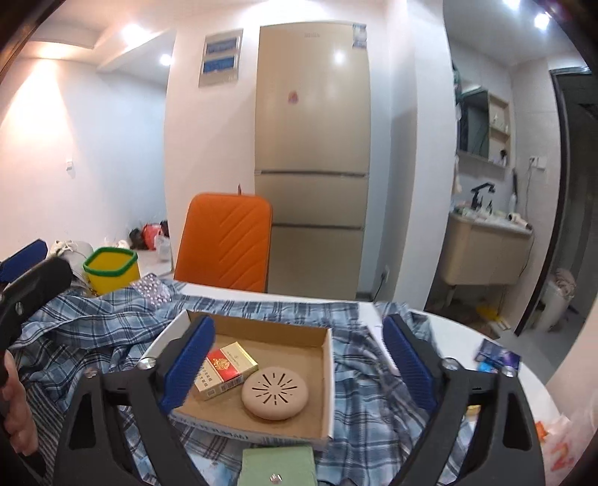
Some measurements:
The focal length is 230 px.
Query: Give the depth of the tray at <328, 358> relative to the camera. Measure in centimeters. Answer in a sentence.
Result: It's roughly 27.5 centimetres from the lens.
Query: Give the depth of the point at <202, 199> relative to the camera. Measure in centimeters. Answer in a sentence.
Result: It's roughly 70.1 centimetres from the lens.
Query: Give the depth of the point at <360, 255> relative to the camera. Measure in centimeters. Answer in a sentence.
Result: It's roughly 110.0 centimetres from the lens.
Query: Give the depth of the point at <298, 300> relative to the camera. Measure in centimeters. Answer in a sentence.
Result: It's roughly 47.5 centimetres from the lens.
